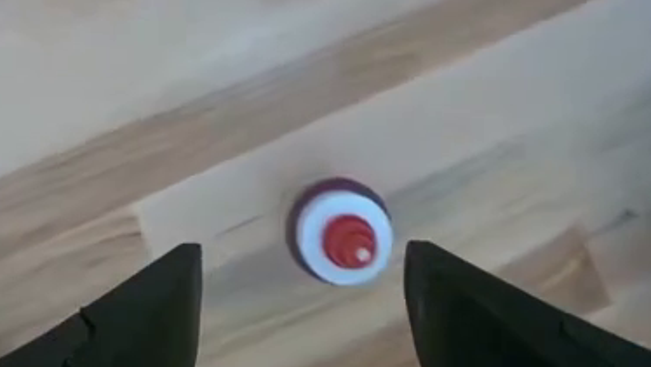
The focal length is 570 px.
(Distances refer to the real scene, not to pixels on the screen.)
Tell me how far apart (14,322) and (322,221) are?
0.153 m

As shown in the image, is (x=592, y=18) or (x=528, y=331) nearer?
(x=528, y=331)

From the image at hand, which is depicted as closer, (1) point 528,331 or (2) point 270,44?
(1) point 528,331

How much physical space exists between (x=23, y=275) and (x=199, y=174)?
0.096 metres

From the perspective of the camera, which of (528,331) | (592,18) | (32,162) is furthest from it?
(592,18)

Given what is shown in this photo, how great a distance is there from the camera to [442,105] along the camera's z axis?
0.873 ft

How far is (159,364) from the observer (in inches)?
2.96

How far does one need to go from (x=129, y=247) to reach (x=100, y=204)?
0.024 meters

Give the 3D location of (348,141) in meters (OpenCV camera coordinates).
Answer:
(0.010, -0.019, 0.262)

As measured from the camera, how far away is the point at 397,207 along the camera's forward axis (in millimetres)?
267

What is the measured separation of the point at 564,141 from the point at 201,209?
0.171 m

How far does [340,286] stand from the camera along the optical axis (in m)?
0.267

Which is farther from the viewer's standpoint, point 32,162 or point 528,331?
point 32,162

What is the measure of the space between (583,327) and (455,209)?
0.197 m

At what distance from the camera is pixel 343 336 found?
10.58 inches

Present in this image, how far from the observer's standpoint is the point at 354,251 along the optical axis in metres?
0.243

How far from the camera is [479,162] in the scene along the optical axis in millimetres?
270

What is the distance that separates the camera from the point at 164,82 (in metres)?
0.251

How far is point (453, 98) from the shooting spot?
266 mm

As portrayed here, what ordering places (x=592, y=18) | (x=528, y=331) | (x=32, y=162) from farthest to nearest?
(x=592, y=18)
(x=32, y=162)
(x=528, y=331)

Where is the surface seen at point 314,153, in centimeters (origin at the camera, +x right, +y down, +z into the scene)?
(-0.6, -1.4, 26.1)

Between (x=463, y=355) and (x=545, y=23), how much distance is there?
22.3 cm

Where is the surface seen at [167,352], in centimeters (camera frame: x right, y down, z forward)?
(-2.3, 2.4, 7.9)
